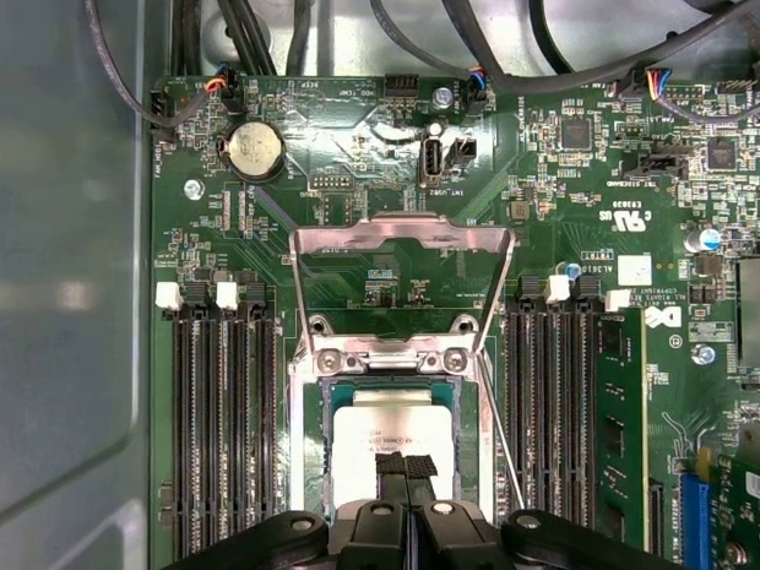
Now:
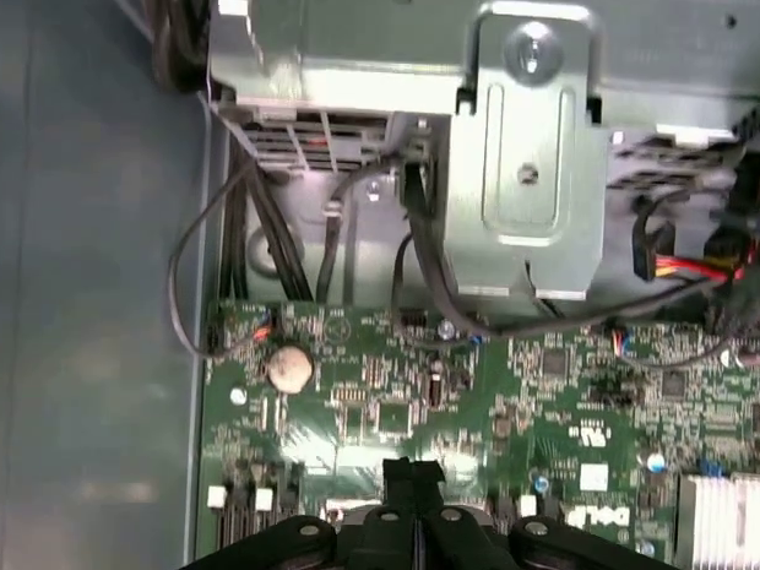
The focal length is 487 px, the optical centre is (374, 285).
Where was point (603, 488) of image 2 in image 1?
[647, 282]
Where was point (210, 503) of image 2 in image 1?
[160, 304]
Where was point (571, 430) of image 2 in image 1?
[603, 214]
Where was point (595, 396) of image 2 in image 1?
[628, 171]
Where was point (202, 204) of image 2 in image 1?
out of view
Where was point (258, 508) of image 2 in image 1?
[221, 309]
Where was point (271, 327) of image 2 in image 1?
[227, 82]
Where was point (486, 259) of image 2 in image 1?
out of view
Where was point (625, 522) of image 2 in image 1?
[677, 324]
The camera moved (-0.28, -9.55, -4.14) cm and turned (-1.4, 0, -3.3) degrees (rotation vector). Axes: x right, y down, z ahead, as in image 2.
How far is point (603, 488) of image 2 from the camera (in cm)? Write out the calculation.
In image 1: (647, 282)
Lens distortion: small
Without the rotation = (647, 282) rotated by (1.4, 0, 3.3) degrees = (647, 286)
Disparity in y = 286 - 488 = -202 px
Pixels from centre = 286 - 285 = 1 px
Depth = (focal length · move down - pixels from centre · move ahead) / disparity = (487 · (-9.55) - 1 · (-4.14)) / (-202) = (-4650.85 - (-4.14)) / (-202) = -4646.71 / (-202) = 23.0 cm
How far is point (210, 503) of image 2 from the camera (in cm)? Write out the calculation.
In image 1: (160, 304)
Lens distortion: small
Without the rotation = (160, 304) rotated by (1.4, 0, 3.3) degrees = (160, 280)
Disparity in y = 280 - 503 = -223 px
Pixels from centre = 280 - 285 = -5 px
Depth = (focal length · move down - pixels from centre · move ahead) / disparity = (487 · (-9.55) - (-5) · (-4.14)) / (-223) = (-4650.85 - 20.7) / (-223) = -4671.55 / (-223) = 20.9 cm
